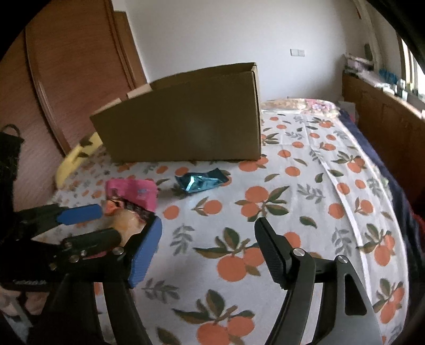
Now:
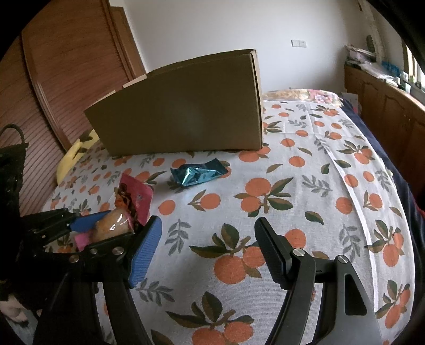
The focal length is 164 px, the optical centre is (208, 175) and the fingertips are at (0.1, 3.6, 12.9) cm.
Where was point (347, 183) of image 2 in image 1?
[339, 190]
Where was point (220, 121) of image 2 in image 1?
[222, 133]
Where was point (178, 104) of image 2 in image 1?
[183, 117]
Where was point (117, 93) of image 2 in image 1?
[122, 103]
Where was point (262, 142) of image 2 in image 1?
[260, 153]
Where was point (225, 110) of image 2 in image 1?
[227, 123]
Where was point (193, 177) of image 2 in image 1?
[197, 184]
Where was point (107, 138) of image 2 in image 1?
[112, 145]
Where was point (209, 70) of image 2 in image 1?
[214, 86]
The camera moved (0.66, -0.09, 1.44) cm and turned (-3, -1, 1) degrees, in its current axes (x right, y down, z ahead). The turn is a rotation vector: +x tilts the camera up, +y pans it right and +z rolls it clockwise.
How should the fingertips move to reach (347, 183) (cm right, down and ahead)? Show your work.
In image 1: (339, 190)
Lens distortion: too large to triangulate
Estimated depth ≈ 13.4 cm
Right of the camera ≈ 15.6 cm
Down from the camera ≈ 0.9 cm
From the fingertips = (right, down, depth) - fingertips = (15.6, 0.9, 13.4) - (0.1, 3.6, 12.9) = (15.5, -2.7, 0.5) cm
Between the fingers? no
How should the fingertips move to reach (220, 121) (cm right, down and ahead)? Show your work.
In image 1: (222, 133)
Lens distortion: small
Without the rotation = (222, 133) rotated by (3, 1, -1) degrees = (224, 123)
Disparity in x = 224 - 220 = 4 px, too small to triangulate
Estimated depth ≈ 19.2 cm
Right of the camera ≈ 1.6 cm
Down from the camera ≈ -6.6 cm
From the fingertips = (right, down, depth) - fingertips = (1.6, -6.6, 19.2) - (0.1, 3.6, 12.9) = (1.5, -10.2, 6.3) cm
Between the fingers? no
